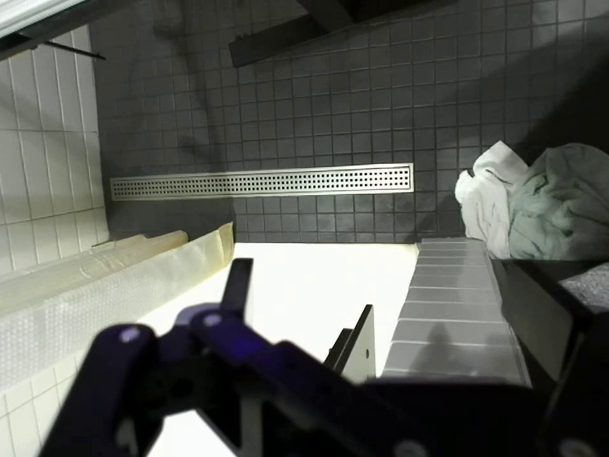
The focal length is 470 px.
Which is the far one, point (121, 369) or point (234, 214)? Tell me briefly. -> Point (234, 214), I'd say.
Could you estimate how far point (466, 155) is from the camera in m? Roughly is fine. Tell me briefly. -> Depth: 1.2 m.
Depth of point (19, 186) from the viewer in m? Roughly is fine. Answer in a sentence. -> It's 1.2 m away.
depth from camera for point (65, 196)
(in m) Roughly is fine. Tell me briefly. -> Looks like 1.4 m.
How far does the camera sit from point (6, 77) in m? Roughly is fine. Answer in a sentence. -> I'd estimate 1.2 m.
Along the viewing direction, how far away is point (35, 146) in m? Roughly is fine. Tell me briefly. -> Around 1.3 m.
